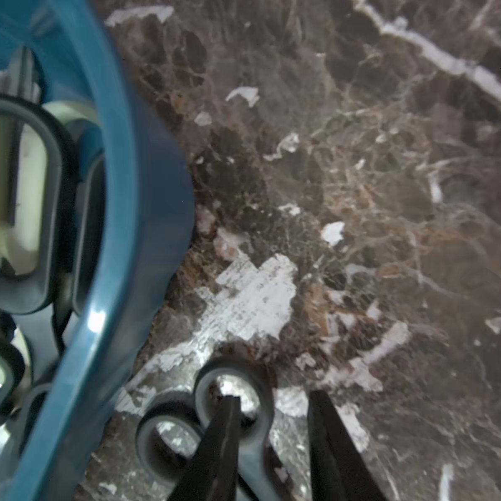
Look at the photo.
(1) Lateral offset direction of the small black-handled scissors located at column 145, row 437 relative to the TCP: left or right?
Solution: Left.
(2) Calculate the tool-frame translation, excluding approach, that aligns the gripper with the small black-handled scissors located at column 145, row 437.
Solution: Left 2.1 in, down 1.3 in.
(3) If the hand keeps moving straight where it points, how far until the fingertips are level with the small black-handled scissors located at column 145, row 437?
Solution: 0.5 in.
